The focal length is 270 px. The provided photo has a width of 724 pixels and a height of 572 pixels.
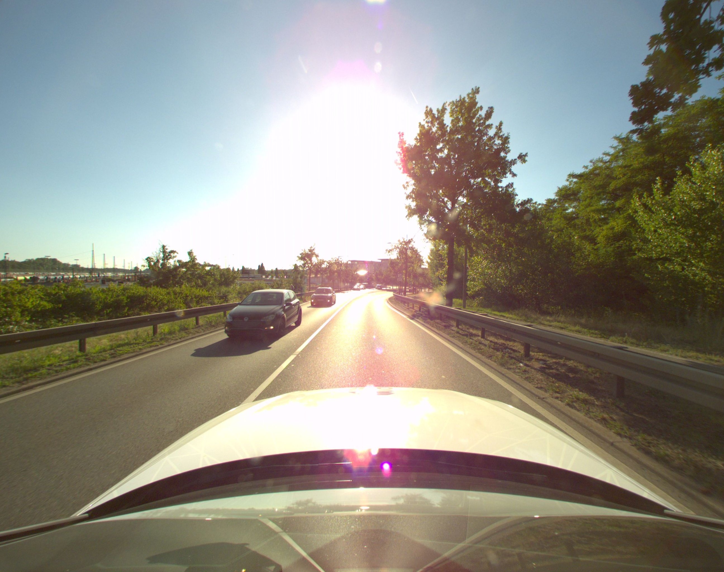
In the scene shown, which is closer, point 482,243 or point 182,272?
point 482,243

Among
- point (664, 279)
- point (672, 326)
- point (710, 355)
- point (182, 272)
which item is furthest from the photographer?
point (182, 272)

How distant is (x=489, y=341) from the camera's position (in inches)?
270

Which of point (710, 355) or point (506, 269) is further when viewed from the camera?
point (506, 269)

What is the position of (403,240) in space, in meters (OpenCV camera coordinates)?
(3.25, -3.90, 24.36)

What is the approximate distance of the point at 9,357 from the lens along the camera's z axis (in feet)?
16.6

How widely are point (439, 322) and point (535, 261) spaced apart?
330 inches

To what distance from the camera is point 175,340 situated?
7594 millimetres

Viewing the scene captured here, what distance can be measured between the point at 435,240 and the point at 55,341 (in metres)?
12.4

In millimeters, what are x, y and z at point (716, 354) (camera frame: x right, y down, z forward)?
(8068, 1582, 6248)

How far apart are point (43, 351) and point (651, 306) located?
1856cm

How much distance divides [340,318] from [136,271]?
1380 cm

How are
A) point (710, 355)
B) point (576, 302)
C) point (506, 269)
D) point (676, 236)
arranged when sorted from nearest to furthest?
point (710, 355) → point (676, 236) → point (576, 302) → point (506, 269)

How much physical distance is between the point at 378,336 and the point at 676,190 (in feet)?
38.9

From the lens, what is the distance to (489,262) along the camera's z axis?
1698 centimetres

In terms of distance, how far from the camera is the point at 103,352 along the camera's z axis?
19.1 ft

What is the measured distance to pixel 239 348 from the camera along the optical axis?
6758mm

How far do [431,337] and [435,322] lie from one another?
274 centimetres

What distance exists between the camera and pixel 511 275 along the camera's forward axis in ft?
60.2

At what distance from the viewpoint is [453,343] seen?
709 cm

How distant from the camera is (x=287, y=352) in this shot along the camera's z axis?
20.9 ft

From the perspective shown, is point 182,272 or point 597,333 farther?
point 182,272

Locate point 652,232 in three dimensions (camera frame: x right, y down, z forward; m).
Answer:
(11.15, -2.01, 10.57)
